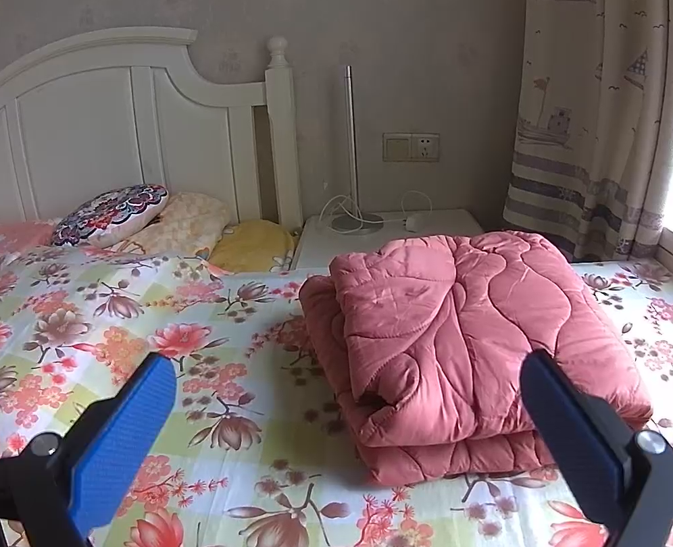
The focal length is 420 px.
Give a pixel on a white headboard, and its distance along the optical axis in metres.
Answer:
(126, 119), 1.125 metres

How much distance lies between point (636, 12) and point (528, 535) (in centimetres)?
78.0

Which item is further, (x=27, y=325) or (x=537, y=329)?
(x=27, y=325)

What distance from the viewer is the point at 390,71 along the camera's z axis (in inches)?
41.93

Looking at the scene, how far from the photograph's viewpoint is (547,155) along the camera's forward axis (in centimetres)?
84.8

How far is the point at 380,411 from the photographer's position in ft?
0.755

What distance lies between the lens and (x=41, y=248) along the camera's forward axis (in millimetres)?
605

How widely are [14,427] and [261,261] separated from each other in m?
0.757

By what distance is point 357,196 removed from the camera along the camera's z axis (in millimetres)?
1214

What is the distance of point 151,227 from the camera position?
1.001 meters

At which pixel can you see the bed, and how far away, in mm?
(228, 523), 251 mm

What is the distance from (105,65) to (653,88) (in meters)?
1.420

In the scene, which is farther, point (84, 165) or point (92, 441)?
point (84, 165)

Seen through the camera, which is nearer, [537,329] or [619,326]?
[537,329]

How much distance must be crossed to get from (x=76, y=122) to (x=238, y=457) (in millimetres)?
1312

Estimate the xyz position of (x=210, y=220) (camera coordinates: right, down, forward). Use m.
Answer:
(-0.353, -0.145, 1.123)

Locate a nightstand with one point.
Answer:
(384,234)

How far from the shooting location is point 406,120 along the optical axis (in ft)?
3.692

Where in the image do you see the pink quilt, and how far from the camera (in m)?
(471, 342), 0.240 m

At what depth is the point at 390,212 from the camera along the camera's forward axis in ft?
4.048

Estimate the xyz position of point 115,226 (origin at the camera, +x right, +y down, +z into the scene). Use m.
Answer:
(-0.543, -0.106, 0.913)

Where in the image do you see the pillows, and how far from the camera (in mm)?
[113, 216], 931 mm
